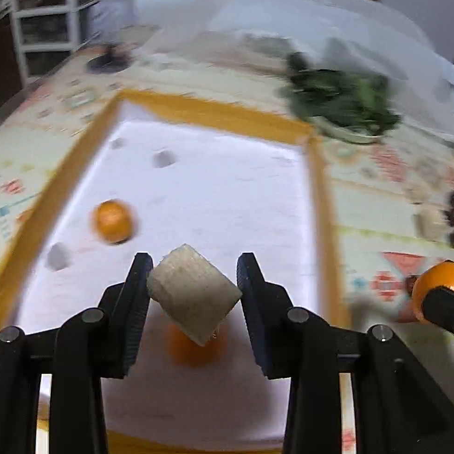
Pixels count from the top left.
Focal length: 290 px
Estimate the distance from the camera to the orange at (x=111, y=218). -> 8.2 inches
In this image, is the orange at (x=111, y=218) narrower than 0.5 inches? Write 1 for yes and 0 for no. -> 0
